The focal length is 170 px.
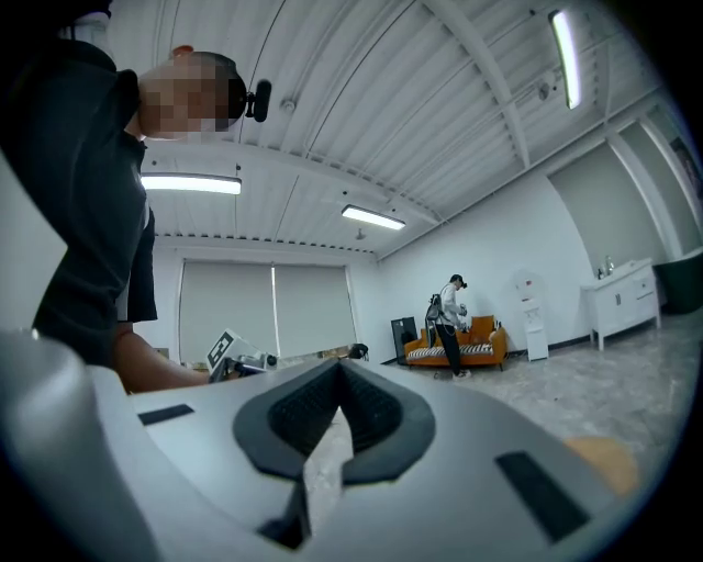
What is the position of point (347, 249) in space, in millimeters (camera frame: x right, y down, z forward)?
(68, -781, 4072)

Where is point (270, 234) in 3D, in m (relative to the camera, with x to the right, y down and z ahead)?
(-1.377, -0.871, 2.879)

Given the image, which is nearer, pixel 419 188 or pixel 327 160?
pixel 327 160

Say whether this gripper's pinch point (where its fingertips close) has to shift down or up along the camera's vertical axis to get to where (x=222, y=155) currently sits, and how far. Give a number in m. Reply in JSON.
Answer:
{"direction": "up", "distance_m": 1.266}

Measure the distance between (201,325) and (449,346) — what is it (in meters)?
4.086

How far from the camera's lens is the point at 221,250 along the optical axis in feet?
8.845

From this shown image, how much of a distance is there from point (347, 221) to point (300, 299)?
182.8cm

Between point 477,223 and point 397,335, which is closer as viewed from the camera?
point 477,223

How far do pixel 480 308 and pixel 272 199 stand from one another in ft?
12.420

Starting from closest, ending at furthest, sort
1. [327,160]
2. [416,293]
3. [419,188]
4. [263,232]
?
[327,160]
[419,188]
[263,232]
[416,293]

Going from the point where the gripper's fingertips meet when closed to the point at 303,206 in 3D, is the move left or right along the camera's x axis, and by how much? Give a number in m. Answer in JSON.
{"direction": "left", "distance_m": 0.618}

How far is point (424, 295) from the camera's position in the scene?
134.31 inches

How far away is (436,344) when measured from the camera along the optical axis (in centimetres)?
288.1

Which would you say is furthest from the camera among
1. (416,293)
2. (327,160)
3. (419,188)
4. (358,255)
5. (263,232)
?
(358,255)

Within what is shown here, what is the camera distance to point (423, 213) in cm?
270.8

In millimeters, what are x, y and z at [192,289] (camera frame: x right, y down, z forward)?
(-2793, 150, 2416)

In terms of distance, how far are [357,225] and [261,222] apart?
5.675 feet

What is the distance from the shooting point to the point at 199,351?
220.2 cm

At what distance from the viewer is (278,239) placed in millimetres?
3124

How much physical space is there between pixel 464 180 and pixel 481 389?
9.941ft

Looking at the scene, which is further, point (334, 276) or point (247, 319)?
point (334, 276)

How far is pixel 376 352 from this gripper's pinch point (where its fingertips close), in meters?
4.043

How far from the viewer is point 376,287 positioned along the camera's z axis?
4295mm

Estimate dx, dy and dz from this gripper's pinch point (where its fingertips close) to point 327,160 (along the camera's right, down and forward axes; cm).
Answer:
(-18.8, -144.2, 155.6)

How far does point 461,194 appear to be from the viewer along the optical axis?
2458mm

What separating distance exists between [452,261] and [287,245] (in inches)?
131.17

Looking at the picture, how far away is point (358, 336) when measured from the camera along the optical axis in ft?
12.251
